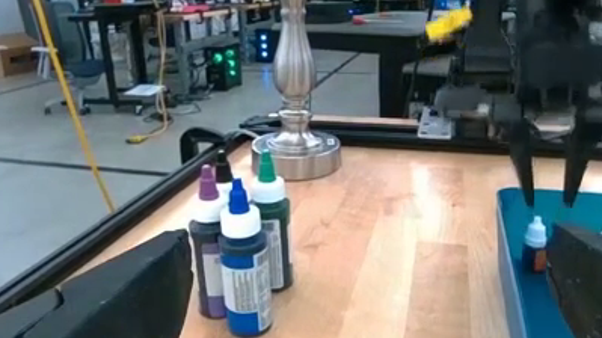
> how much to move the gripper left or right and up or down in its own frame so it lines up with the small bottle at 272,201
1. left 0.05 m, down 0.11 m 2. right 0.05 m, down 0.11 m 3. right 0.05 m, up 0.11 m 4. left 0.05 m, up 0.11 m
1.
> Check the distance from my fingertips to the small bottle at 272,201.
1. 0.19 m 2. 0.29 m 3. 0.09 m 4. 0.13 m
2.
